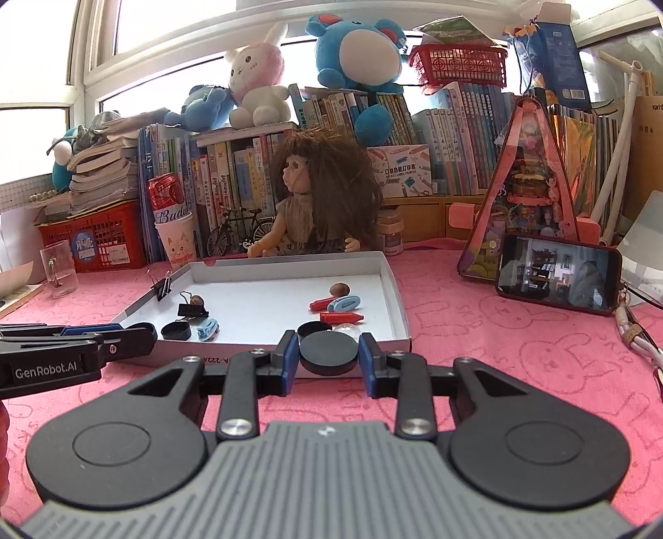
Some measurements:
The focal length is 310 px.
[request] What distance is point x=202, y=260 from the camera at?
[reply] About 59.2 cm.
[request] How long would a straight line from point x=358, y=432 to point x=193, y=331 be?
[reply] My estimate is 30.9 cm.
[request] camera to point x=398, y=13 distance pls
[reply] I'd say 56.8 cm.
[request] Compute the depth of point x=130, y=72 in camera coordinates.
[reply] Roughly 66.5 cm from the viewpoint.
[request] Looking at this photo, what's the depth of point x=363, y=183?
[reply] Close to 44.8 cm.
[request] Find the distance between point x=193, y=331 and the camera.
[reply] Close to 31.8 cm.
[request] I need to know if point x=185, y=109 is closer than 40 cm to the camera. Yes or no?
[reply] no
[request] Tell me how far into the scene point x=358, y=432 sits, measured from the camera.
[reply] 5.5 cm.
